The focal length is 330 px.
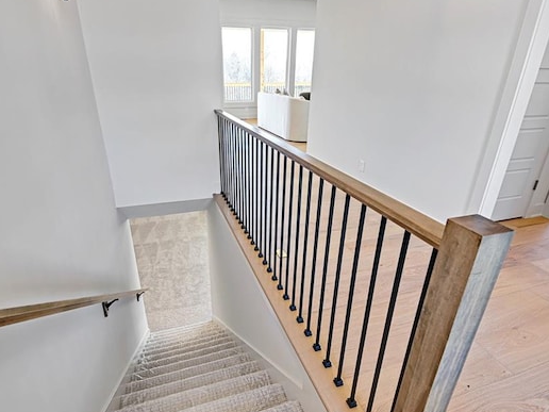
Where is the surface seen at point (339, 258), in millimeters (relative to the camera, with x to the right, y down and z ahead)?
(247, 199, 1250)

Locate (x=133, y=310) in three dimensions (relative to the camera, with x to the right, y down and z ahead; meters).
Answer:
(-1.51, 1.12, 3.41)

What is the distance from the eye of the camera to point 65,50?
1.98m

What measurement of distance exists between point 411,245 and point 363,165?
1162 millimetres

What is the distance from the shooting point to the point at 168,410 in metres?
1.80

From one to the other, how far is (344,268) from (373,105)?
176 cm

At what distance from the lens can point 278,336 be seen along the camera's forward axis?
186 centimetres

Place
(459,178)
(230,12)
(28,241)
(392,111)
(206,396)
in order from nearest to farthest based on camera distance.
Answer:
(28,241) → (206,396) → (459,178) → (392,111) → (230,12)

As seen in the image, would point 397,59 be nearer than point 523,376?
No

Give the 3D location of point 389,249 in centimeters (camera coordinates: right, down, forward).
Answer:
(82, 31, 235)

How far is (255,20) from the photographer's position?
7.44m

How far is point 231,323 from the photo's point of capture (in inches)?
133

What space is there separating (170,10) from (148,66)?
462 mm

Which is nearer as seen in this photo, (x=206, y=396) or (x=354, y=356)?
(x=354, y=356)

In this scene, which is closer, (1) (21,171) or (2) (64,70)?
(1) (21,171)

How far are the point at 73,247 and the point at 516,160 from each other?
3.26m

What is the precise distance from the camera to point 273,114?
604cm

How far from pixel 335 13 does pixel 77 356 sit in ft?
12.3

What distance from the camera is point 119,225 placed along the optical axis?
10.3 feet

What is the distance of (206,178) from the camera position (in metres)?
3.31

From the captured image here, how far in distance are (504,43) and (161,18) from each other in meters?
2.40

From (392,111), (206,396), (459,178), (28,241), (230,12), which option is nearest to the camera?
(28,241)

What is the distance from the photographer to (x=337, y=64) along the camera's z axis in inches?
141
